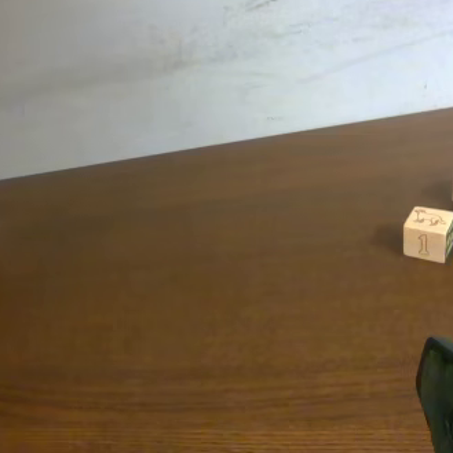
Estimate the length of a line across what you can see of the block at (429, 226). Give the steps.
Physical size: about 4.1 cm
Edges: (424, 259), (433, 208)
Size in the image = sqrt((433 - 424)^2 + (259 - 208)^2) = 52 px
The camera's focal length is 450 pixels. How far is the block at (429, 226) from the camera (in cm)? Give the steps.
Distance from the camera = focal length * physical size / size in the image = 450 * 4.1 / 52 = 35.5 cm
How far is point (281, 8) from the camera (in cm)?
53.5
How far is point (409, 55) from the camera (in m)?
0.54
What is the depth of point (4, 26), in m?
0.60
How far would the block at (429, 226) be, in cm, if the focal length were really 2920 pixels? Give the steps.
Distance from the camera = focal length * physical size / size in the image = 2920 * 4.1 / 52 = 230.2 cm
